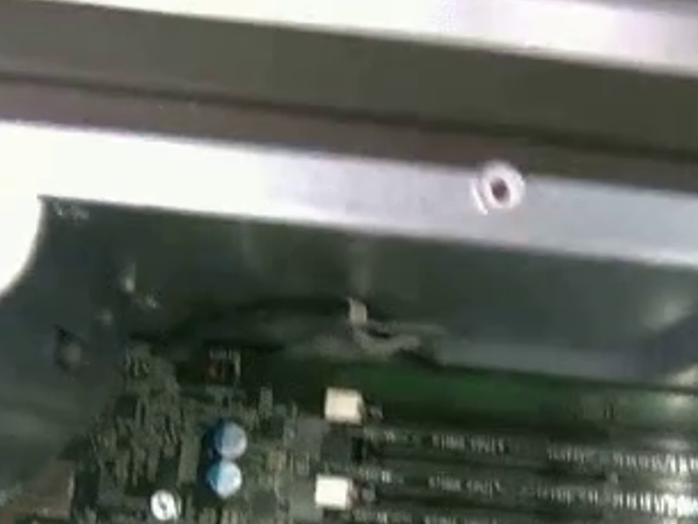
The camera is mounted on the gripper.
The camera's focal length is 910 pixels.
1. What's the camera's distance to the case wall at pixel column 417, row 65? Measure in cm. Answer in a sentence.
The case wall at pixel column 417, row 65 sits about 8.8 cm away.
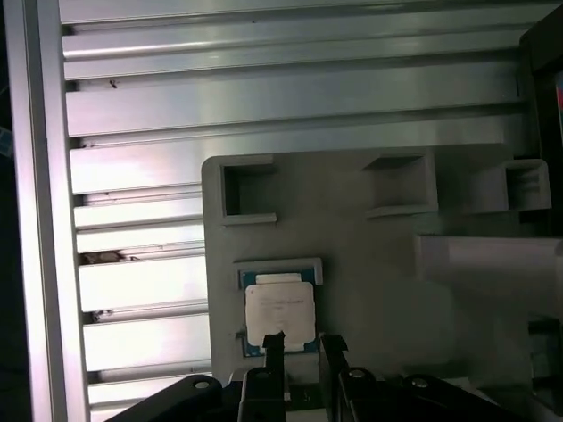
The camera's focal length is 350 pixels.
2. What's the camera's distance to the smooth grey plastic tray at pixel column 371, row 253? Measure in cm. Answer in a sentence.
The smooth grey plastic tray at pixel column 371, row 253 sits about 23.8 cm away.
